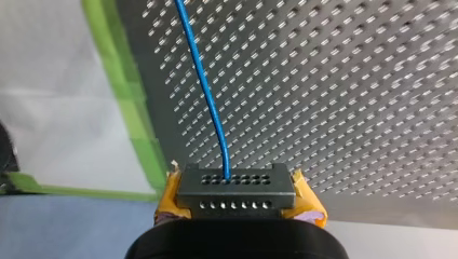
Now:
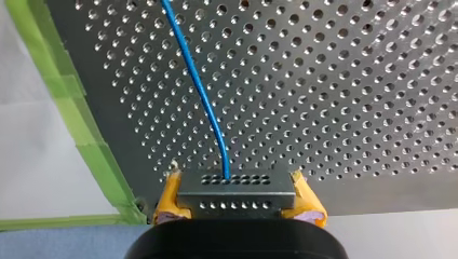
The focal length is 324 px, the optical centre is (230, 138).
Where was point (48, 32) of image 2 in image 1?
[123, 47]
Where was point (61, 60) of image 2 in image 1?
[130, 70]
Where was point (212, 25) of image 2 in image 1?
[267, 61]
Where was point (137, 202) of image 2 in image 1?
hidden
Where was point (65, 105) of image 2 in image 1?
[126, 105]
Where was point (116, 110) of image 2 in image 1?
[170, 115]
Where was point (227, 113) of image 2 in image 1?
[266, 130]
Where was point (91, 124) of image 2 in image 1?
[145, 123]
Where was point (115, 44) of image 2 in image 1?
[180, 64]
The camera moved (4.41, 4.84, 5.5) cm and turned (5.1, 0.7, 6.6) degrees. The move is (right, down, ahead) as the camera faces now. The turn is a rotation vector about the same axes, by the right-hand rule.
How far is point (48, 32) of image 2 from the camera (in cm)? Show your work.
Same point in image 1: (123, 47)
Lens distortion: small
Corrected for the turn = (123, 47) rotated by (-5.1, -0.7, -6.6) degrees = (113, 90)
Disparity in x = 113 - 48 = 65 px
Pixels from centre = 113 - 230 = -117 px
Depth = (focal length * move right - pixels from centre * move ahead) / disparity = (324 * 4.41 - (-117) * 5.5) / 65 = (1428.84 - (-643.5)) / 65 = 2072.34 / 65 = 31.9 cm
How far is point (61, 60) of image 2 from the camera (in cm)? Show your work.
Same point in image 1: (130, 70)
Lens distortion: small
Corrected for the turn = (130, 70) rotated by (-5.1, -0.7, -6.6) degrees = (122, 111)
Disparity in x = 122 - 61 = 61 px
Pixels from centre = 122 - 230 = -108 px
Depth = (focal length * move right - pixels from centre * move ahead) / disparity = (324 * 4.41 - (-108) * 5.5) / 61 = (1428.84 - (-594)) / 61 = 2022.84 / 61 = 33.2 cm
